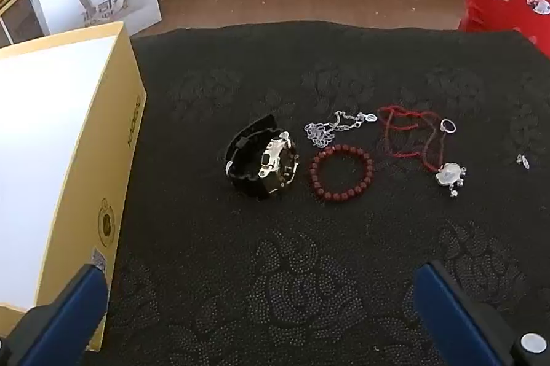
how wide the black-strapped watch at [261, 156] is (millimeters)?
65 mm
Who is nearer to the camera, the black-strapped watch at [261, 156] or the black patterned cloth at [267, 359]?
the black patterned cloth
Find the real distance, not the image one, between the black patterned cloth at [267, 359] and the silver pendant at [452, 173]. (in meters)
0.248 m
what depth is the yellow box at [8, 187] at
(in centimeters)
36.7 cm
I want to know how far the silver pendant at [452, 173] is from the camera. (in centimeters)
34.3 cm
